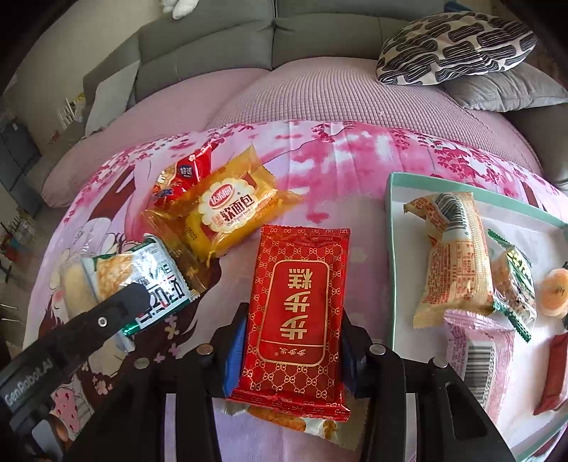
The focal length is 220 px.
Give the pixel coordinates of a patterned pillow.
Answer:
(454, 43)

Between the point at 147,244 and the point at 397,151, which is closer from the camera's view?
the point at 147,244

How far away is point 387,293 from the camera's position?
0.131m

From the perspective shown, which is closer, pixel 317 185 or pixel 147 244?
pixel 147 244

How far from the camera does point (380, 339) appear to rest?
0.383 ft

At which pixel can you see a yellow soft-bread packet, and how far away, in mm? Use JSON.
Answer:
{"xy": [227, 210], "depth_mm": 140}

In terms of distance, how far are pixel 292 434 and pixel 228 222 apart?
5.55 inches

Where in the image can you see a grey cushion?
[504,89]

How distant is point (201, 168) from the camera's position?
16.6cm

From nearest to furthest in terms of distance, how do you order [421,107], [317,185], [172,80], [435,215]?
[435,215], [317,185], [421,107], [172,80]

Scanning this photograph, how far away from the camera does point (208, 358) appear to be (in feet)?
0.236

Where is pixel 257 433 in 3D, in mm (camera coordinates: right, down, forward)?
(-19, 110, 98)

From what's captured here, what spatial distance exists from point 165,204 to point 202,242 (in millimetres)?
44

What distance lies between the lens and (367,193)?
0.571 ft

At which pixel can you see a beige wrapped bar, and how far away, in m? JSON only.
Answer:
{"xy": [454, 256], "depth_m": 0.097}

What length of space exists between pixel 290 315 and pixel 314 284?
2.1cm

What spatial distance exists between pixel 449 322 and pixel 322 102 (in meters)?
0.332

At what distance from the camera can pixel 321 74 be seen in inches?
14.08

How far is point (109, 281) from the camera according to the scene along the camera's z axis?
0.096 metres

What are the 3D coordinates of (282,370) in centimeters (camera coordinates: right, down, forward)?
(-0.3, 5.4, 8.9)

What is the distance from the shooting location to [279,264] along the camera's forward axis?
0.122 m
